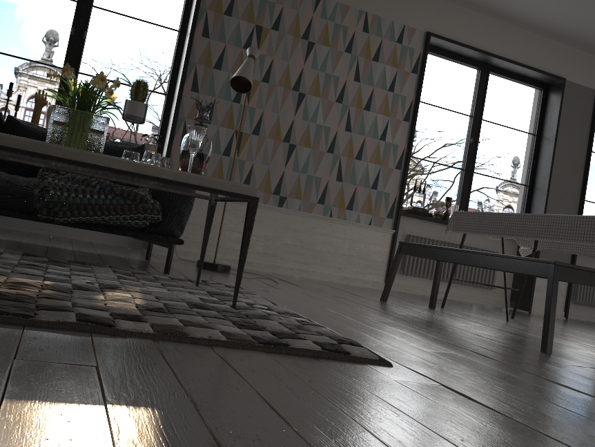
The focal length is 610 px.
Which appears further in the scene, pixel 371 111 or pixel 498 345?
pixel 371 111

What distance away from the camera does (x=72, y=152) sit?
2173mm

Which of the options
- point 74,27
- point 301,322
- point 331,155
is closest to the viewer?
point 301,322

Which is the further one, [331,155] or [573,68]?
[573,68]

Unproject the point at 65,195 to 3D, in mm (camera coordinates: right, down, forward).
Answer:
(-1257, -154, 3305)

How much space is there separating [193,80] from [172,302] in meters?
3.39

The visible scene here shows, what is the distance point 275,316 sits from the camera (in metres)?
2.32

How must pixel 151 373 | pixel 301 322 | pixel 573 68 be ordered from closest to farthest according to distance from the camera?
pixel 151 373, pixel 301 322, pixel 573 68

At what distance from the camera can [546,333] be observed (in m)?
3.03

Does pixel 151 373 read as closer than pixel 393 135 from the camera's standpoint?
Yes

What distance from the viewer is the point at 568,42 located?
6634 mm

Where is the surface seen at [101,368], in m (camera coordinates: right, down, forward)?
(-0.40, 0.29, 1.26)

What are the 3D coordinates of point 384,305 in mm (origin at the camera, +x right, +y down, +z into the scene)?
(599, 557, 4218)

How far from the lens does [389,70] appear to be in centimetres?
594

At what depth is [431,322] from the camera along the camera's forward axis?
3579 millimetres

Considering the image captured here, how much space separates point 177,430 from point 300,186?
4.73 meters

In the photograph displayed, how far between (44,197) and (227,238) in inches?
90.7

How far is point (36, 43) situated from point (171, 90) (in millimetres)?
31729

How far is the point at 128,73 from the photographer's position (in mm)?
34713

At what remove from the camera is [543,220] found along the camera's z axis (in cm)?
399

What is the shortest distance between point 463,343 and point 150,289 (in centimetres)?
142

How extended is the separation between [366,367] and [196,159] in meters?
1.44

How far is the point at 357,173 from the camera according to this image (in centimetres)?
586
